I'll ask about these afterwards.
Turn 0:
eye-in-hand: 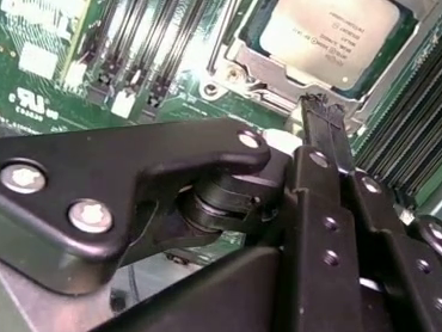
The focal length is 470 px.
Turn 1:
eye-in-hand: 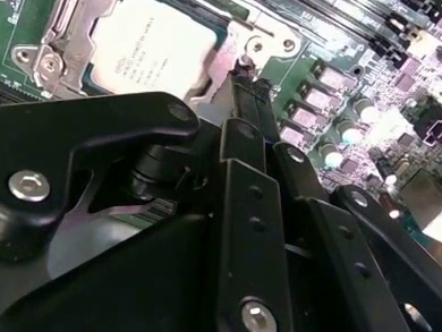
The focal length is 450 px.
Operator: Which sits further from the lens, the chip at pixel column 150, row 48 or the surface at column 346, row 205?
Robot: The chip at pixel column 150, row 48
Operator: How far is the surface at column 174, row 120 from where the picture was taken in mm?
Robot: About 108 millimeters
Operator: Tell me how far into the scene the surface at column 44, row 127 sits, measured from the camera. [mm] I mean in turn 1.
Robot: About 84 millimeters
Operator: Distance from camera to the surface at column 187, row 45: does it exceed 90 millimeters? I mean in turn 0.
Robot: Yes
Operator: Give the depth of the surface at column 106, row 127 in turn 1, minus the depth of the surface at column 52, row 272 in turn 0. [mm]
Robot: 22 millimeters
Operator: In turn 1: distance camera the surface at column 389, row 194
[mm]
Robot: About 224 millimeters
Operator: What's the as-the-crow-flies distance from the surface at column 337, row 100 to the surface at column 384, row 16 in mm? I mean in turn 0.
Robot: About 39 millimeters
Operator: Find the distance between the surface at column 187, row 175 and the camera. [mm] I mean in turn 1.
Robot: About 111 millimeters
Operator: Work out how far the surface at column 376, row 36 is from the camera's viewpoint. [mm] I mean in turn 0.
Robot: About 174 millimeters
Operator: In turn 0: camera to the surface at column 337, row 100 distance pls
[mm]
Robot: About 193 millimeters
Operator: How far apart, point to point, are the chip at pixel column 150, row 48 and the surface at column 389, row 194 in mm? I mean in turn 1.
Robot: About 136 millimeters
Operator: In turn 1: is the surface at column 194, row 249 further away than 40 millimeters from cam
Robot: Yes
